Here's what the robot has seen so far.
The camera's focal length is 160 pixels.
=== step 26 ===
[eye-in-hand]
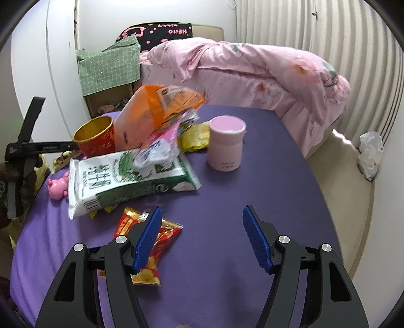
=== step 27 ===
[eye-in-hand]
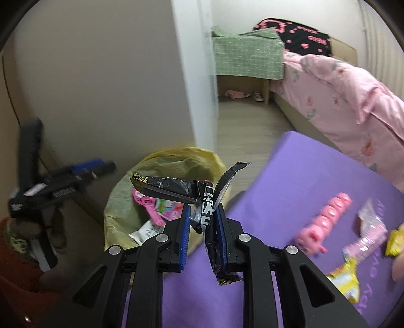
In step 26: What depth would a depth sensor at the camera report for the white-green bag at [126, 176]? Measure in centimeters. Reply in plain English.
It's roughly 17.1 centimeters from the lens.

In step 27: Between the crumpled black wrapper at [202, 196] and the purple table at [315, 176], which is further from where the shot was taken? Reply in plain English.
The purple table.

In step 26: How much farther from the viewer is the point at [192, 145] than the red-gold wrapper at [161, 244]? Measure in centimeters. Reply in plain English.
11.8 centimeters.

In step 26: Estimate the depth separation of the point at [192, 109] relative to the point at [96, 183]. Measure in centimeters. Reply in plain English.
5.4 centimeters behind.

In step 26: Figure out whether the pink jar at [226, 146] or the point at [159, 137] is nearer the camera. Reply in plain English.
The point at [159, 137] is in front.

